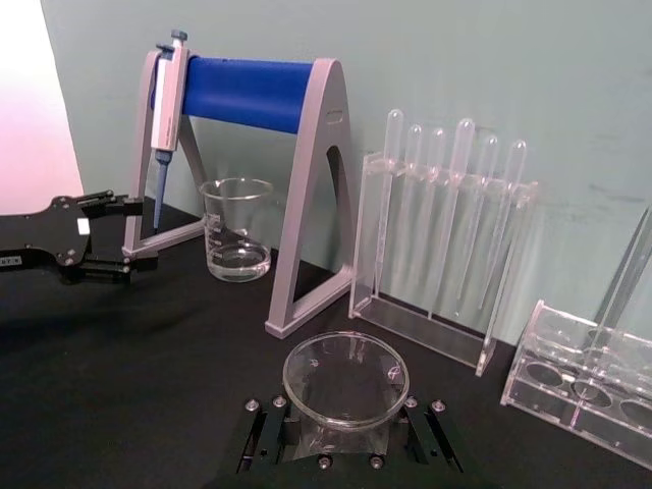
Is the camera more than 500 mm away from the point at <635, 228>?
no
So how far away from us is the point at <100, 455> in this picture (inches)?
11.6 in
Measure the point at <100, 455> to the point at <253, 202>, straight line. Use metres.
0.291 m
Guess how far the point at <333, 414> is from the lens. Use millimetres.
163 mm
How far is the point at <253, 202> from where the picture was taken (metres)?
0.482 m
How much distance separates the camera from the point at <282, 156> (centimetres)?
56.5 cm
